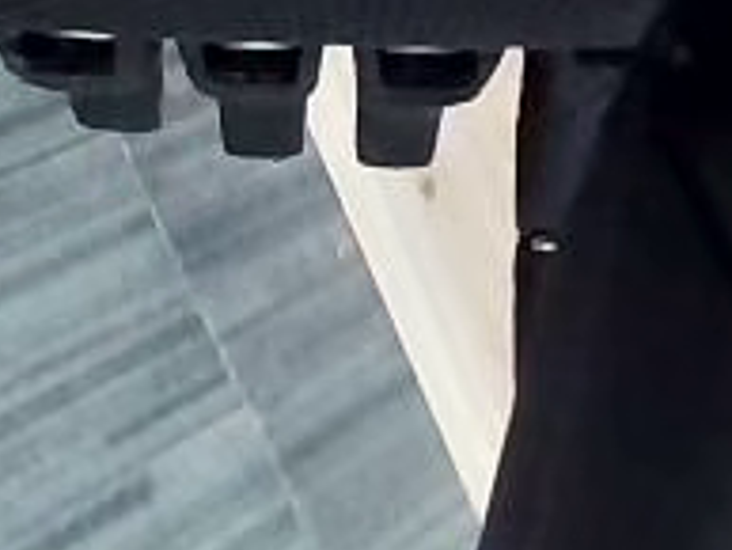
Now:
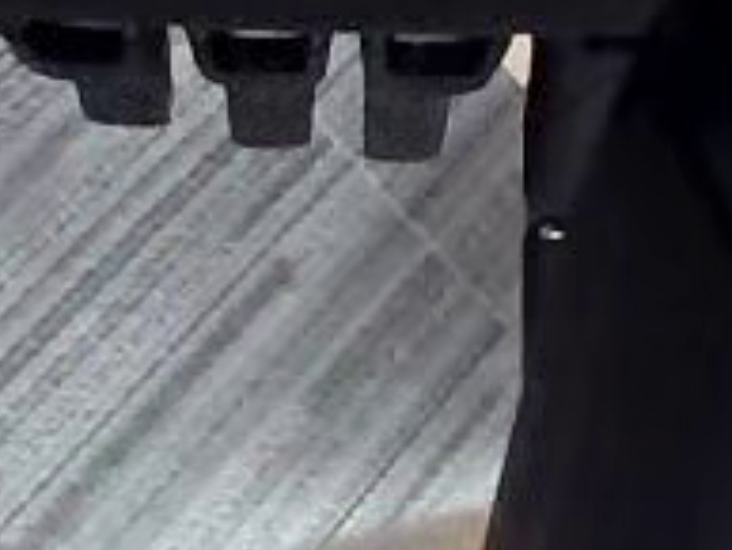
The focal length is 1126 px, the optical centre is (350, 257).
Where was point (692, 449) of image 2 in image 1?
on the gripper
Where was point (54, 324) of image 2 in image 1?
out of view
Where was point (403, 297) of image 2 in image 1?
[248, 545]
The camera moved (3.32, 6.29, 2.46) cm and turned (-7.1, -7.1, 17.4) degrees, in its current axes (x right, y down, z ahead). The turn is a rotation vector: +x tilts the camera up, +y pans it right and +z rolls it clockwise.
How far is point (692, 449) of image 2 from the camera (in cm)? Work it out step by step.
Match in image 1: it moves with the camera, so can't triangulate
Depth ≈ 5.0 cm
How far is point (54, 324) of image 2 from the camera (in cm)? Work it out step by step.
Match in image 1: out of view, so can't triangulate
Depth ≈ 59.2 cm
